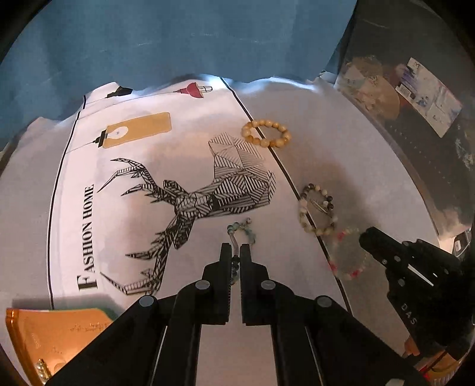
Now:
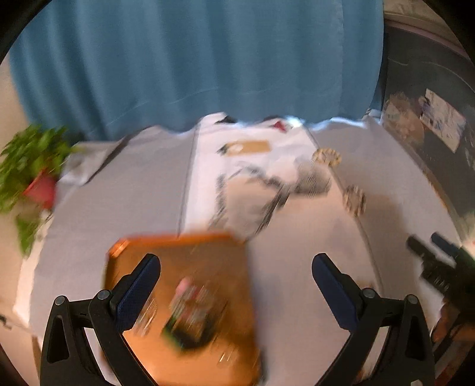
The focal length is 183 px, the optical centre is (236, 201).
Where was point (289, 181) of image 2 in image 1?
[196, 186]
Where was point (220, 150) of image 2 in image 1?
[97, 140]
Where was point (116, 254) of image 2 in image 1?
out of view
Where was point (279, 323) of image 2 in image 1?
out of view
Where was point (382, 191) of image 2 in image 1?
[355, 187]
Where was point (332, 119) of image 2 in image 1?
[273, 79]
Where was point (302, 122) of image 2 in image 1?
[227, 82]
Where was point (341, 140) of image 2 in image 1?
[286, 107]
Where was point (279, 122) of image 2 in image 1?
[192, 85]
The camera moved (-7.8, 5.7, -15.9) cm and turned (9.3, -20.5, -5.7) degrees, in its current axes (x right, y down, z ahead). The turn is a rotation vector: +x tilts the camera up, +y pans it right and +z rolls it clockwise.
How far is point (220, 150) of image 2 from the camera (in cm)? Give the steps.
Match in image 1: (97, 140)
Lens distortion: too large to triangulate
Depth ≈ 44.4 cm
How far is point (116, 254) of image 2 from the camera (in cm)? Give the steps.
Match in image 1: out of view, so can't triangulate
Depth ≈ 28.0 cm
